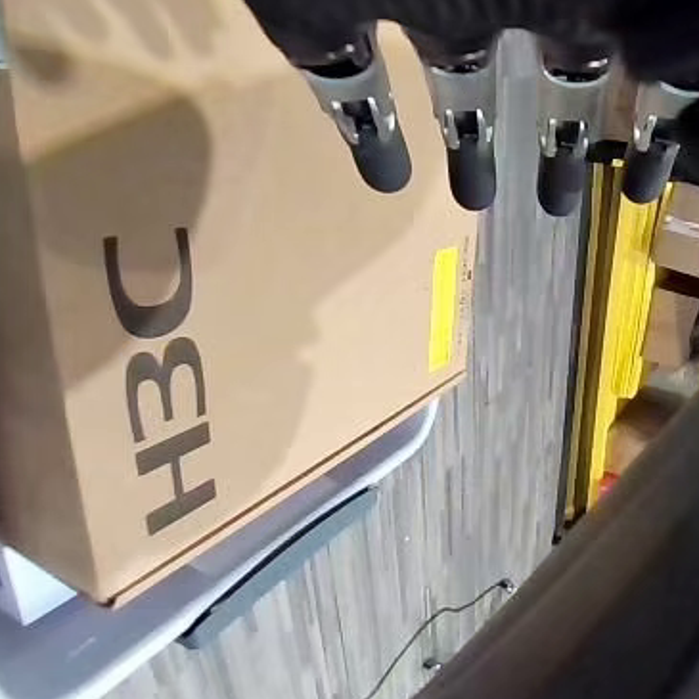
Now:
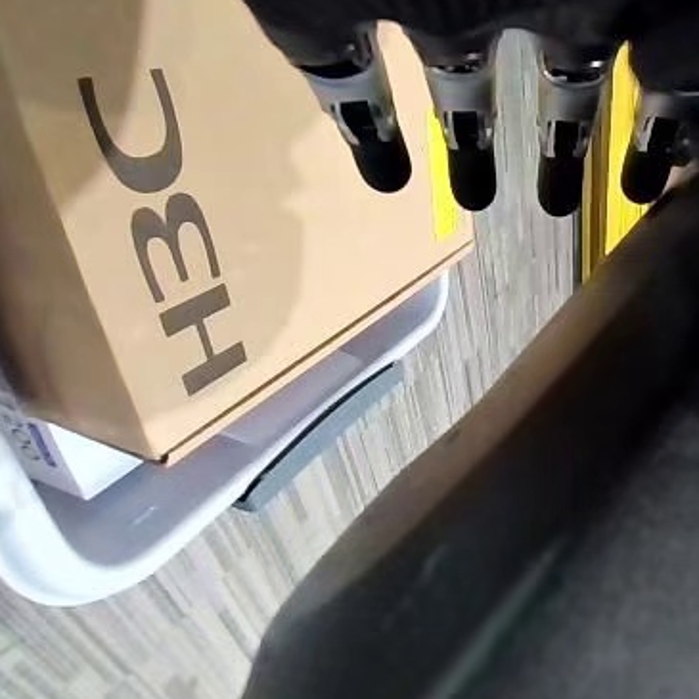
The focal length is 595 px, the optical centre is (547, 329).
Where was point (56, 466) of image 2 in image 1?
[2, 586]
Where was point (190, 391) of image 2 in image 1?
[151, 531]
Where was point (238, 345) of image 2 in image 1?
[209, 483]
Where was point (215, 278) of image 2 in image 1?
[199, 417]
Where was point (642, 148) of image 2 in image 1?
on the gripper
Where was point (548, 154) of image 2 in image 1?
on the gripper
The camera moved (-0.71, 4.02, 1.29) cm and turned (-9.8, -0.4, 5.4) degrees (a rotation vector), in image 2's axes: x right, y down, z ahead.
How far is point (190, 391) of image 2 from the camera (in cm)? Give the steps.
Same point in image 1: (151, 531)
Lens distortion: small
With the camera's turn undone = (151, 531) rotated by (9.8, 0.4, -5.4) degrees = (190, 456)
Parallax in y = 456 - 391 = 65 px
Pixels from centre = 456 - 329 = 127 px
Depth = (focal length · move down - pixels from centre · move ahead) / parallax = (595 · 4.02 - 127 · 1.29) / 65 = (2391.9 - 163.83) / 65 = 2228.07 / 65 = 34.3 cm
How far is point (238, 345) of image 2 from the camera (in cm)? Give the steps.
Same point in image 1: (209, 483)
Lens distortion: small
With the camera's turn undone = (209, 483) rotated by (9.8, 0.4, -5.4) degrees = (236, 407)
Parallax in y = 407 - 345 = 62 px
Pixels from centre = 407 - 329 = 78 px
Depth = (focal length · move down - pixels from centre · move ahead) / parallax = (595 · 4.02 - 78 · 1.29) / 62 = (2391.9 - 100.62) / 62 = 2291.28 / 62 = 37.0 cm
